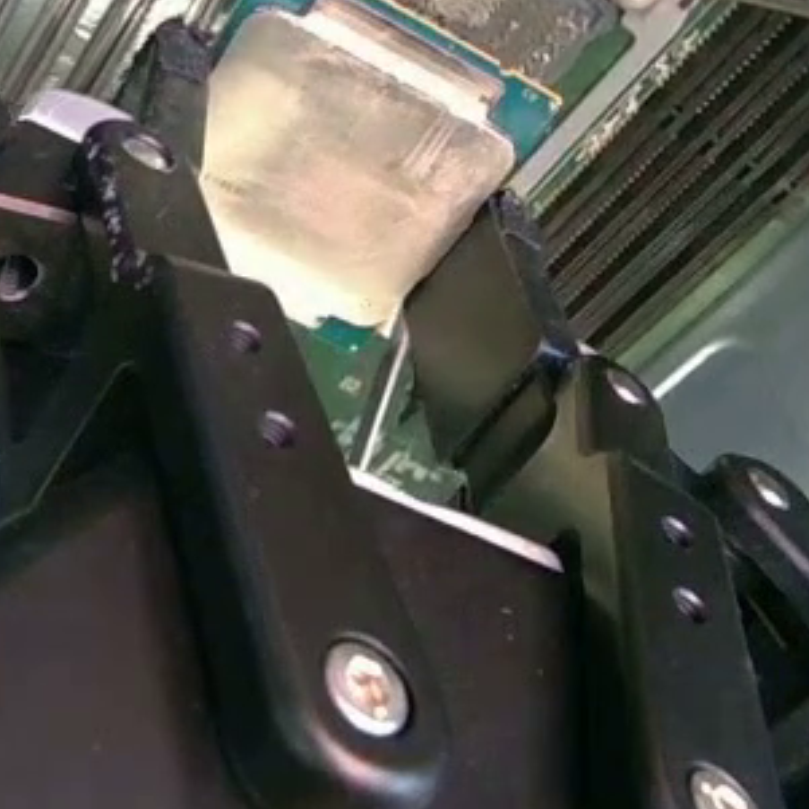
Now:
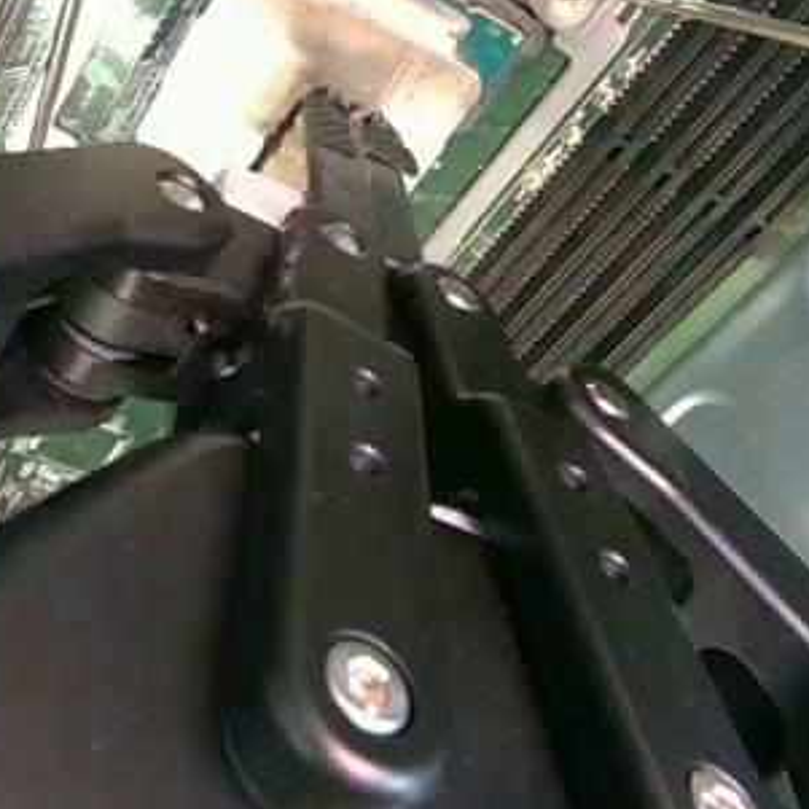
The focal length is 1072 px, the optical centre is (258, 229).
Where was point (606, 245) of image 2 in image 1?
[651, 204]
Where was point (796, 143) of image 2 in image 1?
out of view
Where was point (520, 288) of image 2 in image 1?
[573, 241]
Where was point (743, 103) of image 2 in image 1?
[779, 82]
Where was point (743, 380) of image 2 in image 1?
[765, 328]
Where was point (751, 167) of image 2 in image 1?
[781, 140]
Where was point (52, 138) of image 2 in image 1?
hidden
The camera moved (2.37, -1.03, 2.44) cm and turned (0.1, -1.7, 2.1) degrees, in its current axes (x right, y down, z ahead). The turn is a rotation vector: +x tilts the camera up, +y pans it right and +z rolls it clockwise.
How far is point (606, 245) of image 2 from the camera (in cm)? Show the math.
Same point in image 1: (651, 204)
Lens distortion: small
Without the rotation = (651, 204) rotated by (-0.1, 1.7, -2.1) degrees = (686, 190)
Shift in x = 686 - 606 = 80 px
Pixels from centre = 686 - 258 = 428 px
Depth = (focal length · move right - pixels from centre · move ahead) / shift = (1072 · 2.37 - 428 · 2.44) / 80 = (2540.64 - 1044.32) / 80 = 1496.32 / 80 = 18.7 cm
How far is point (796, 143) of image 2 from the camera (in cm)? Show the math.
Same point in image 1: out of view, so can't triangulate
Depth ≈ 17.3 cm
